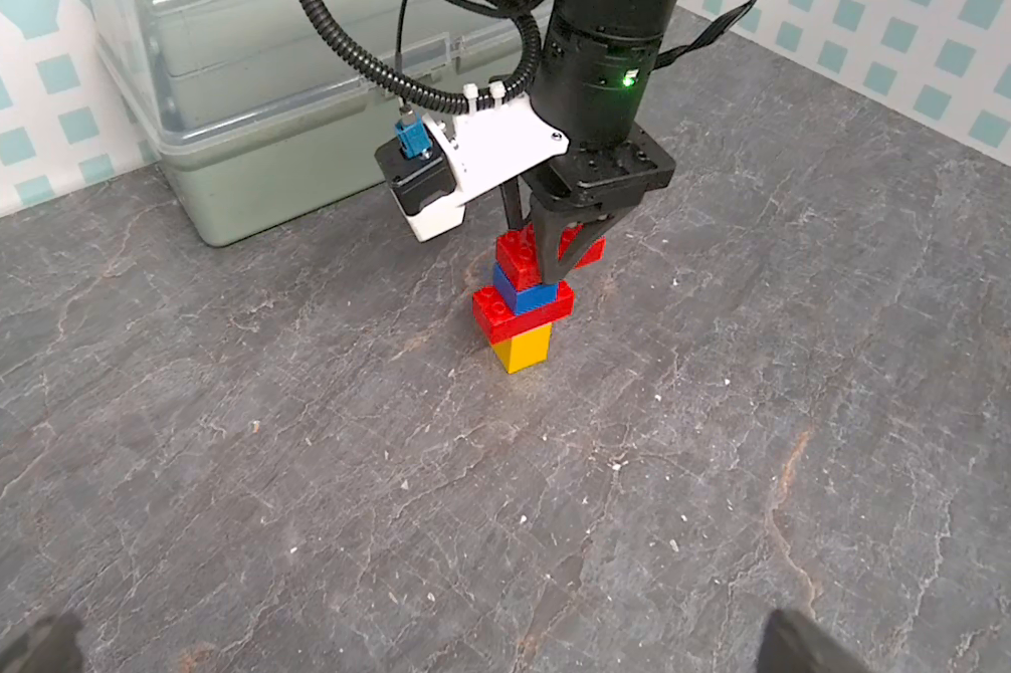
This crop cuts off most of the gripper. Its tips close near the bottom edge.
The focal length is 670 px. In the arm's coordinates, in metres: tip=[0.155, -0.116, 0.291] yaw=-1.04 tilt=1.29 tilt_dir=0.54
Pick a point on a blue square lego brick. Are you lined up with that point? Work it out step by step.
Blue square lego brick: pixel (536, 297)
Where the gripper would land if lowered vertically: below the picture
Error right in the picture ≈ 0.071 m
Error up in the picture ≈ 0.275 m
Picture right, in the arm's axes = (cos(yaw), sin(yaw)) = (cos(-1.04), sin(-1.04)) = (0.506, -0.862)
Picture up, in the arm's axes = (-sin(yaw), cos(yaw)) = (0.862, 0.506)
Move = error right · picture right + error up · picture up = 0.071 · (0.506, -0.862) + 0.275 · (0.862, 0.506) = (0.273, 0.078) m
Target = tip + move = (0.155, -0.116) + (0.273, 0.078) = (0.428, -0.038) m
Distance to move = √(0.273² + 0.078²) = 0.284 m
Lined up (within 0.02 m)? 0.284 ≥ 0.02, so no
